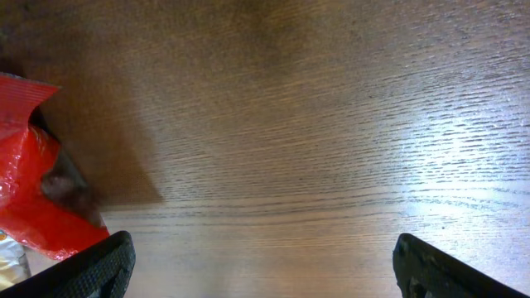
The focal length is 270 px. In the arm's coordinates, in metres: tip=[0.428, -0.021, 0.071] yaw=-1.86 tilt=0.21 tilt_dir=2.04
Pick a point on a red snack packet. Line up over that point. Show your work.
Red snack packet: pixel (46, 228)
Where the gripper would land: (283, 136)
Gap right in the image ≈ -0.161 m
Gap up in the image ≈ -0.069 m
Image right, in the arm's axes = (cos(yaw), sin(yaw)) = (cos(-1.86), sin(-1.86)) = (-0.285, -0.958)
Image up, in the arm's axes = (-sin(yaw), cos(yaw)) = (0.958, -0.285)
Move = gap right * image right + gap up * image up = -0.161 * (-0.285, -0.958) + (-0.069) * (0.958, -0.285) = (-0.020, 0.174) m
Target = tip + move = (0.428, -0.021) + (-0.020, 0.174) = (0.408, 0.153) m
Length of the move = sqrt((-0.020)^2 + 0.174^2) = 0.175 m
Lined up before the move (within 0.02 m)? 0.175 >= 0.02, so no
